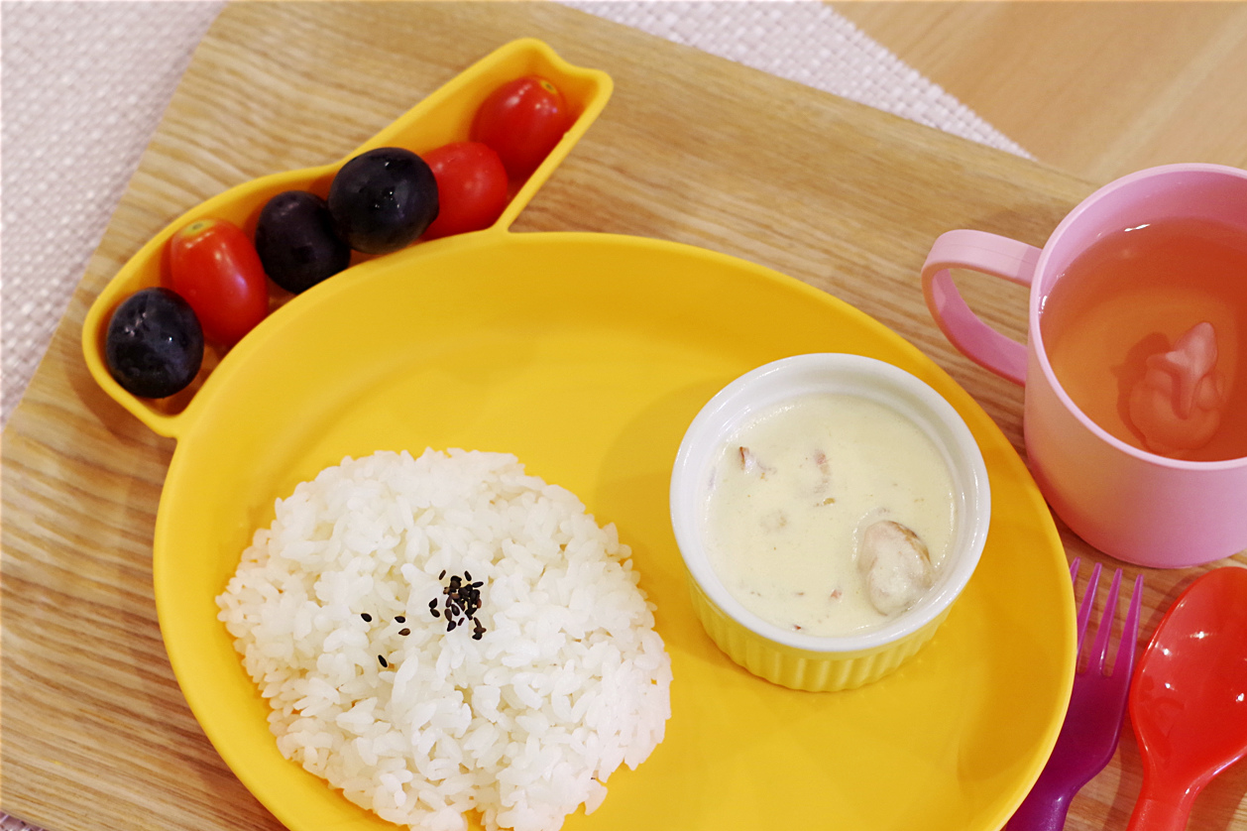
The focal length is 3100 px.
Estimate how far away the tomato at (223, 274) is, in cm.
78.5
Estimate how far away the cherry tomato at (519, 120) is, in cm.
79.9
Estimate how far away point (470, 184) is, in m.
0.783
